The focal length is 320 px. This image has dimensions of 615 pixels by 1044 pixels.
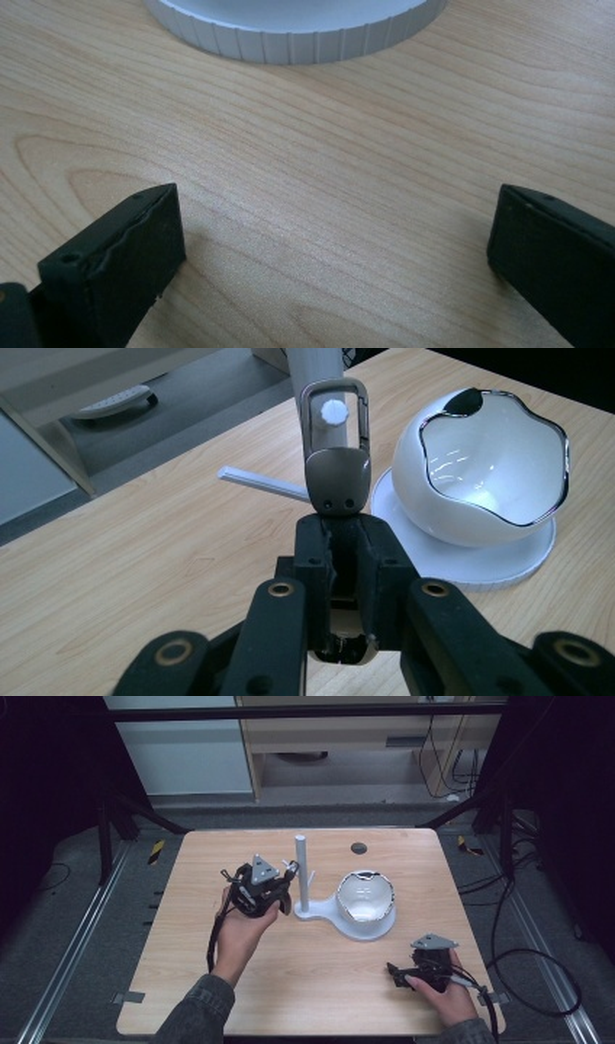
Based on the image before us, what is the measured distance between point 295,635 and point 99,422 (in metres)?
2.01

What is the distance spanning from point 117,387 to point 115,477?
1.241ft

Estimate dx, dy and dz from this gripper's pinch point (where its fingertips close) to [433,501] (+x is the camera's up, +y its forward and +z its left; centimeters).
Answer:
(2.3, 11.7, -8.2)

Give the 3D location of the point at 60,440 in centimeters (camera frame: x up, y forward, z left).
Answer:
(35.4, 134.5, 106.7)

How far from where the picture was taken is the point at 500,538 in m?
0.23

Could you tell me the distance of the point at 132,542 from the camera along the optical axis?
1.140 ft

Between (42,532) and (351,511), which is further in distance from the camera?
(42,532)

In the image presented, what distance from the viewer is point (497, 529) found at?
224 millimetres

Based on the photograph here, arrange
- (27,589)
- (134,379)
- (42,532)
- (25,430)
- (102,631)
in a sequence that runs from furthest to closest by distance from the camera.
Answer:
1. (134,379)
2. (25,430)
3. (42,532)
4. (27,589)
5. (102,631)

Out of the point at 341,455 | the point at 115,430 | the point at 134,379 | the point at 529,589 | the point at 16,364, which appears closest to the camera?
the point at 341,455

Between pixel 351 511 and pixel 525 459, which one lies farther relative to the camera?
pixel 525 459

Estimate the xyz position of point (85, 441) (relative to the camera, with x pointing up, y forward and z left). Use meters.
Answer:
(0.403, 1.556, 1.111)

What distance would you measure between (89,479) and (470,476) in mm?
1547

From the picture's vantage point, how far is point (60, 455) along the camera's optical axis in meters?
1.17

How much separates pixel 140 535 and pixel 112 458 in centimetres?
133.5

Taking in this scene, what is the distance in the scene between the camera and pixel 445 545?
283 mm

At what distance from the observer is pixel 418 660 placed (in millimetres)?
72

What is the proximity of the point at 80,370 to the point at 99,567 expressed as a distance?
43.50 inches

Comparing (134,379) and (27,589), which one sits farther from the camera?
(134,379)

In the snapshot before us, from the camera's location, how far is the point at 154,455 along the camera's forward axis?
1.42 m

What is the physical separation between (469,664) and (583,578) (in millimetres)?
299

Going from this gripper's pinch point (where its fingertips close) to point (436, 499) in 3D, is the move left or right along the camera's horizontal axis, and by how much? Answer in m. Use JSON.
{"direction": "right", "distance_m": 0.083}

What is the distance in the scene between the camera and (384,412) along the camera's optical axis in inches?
17.26

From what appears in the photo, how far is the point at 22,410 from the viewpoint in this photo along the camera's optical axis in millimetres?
1060

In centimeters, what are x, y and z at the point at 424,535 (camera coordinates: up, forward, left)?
(-1.3, 29.3, -10.8)

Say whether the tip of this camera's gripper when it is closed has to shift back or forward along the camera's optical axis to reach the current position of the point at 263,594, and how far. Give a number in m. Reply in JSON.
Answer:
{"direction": "back", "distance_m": 0.043}

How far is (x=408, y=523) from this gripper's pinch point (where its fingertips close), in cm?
20.9
